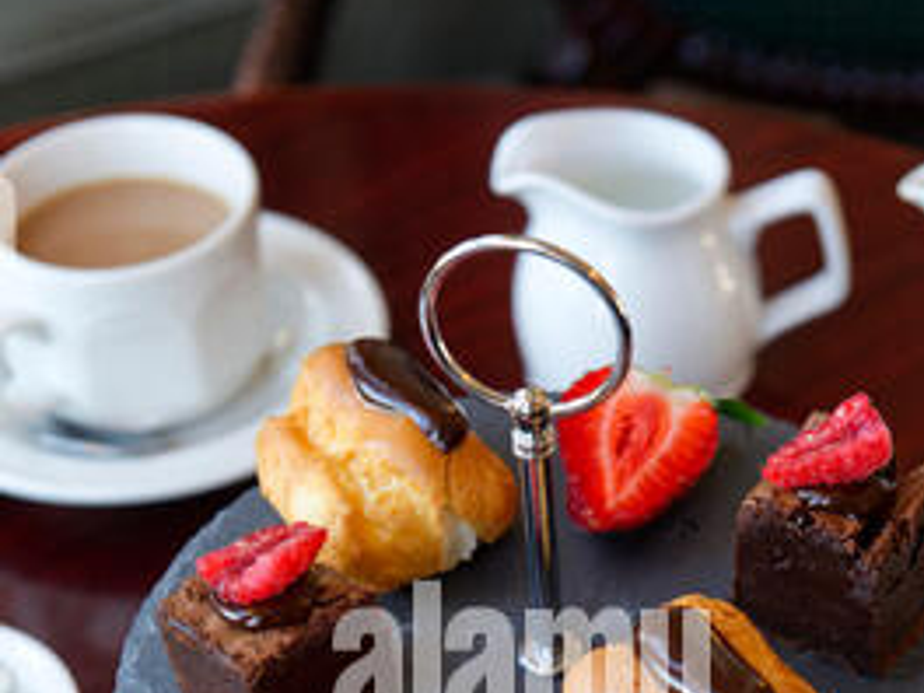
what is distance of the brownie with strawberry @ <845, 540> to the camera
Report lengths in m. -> 0.625 m
